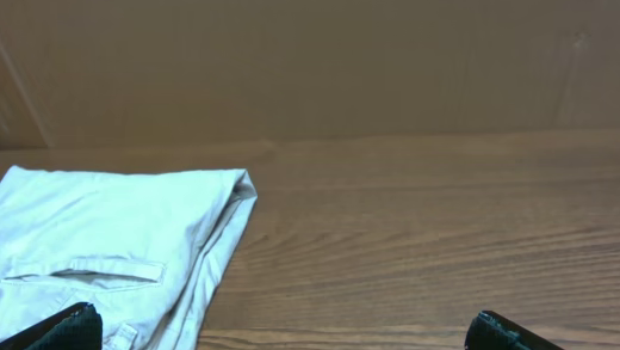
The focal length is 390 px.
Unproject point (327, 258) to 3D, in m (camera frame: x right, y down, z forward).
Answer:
(0.016, 0.079, 0.366)

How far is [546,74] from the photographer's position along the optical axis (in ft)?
1.89

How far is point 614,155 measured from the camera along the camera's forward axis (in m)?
0.53

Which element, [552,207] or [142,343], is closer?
[142,343]

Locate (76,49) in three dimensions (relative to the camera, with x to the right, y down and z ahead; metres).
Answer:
(-0.334, -0.179, 0.539)

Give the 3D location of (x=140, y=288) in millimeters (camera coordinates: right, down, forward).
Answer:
(-127, 85, 280)

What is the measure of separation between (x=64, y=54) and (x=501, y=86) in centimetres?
63.5

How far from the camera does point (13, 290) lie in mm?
279

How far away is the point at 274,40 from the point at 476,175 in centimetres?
32.1

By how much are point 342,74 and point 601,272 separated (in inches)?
14.99

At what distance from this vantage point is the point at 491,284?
332 mm

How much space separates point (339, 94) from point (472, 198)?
0.24 meters

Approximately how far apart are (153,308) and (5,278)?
135mm

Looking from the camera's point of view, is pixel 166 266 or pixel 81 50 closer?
pixel 166 266

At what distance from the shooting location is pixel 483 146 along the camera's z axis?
569mm

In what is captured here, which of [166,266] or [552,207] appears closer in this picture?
[166,266]

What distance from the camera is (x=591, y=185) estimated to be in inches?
18.40

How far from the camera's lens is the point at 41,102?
577mm

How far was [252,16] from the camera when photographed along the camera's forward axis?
52.3cm

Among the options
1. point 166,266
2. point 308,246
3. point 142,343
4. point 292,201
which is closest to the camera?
point 142,343

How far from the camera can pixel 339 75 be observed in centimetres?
56.9

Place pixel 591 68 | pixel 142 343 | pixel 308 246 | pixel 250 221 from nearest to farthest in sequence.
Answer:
pixel 142 343
pixel 308 246
pixel 250 221
pixel 591 68

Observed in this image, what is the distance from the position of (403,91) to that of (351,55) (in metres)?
0.10
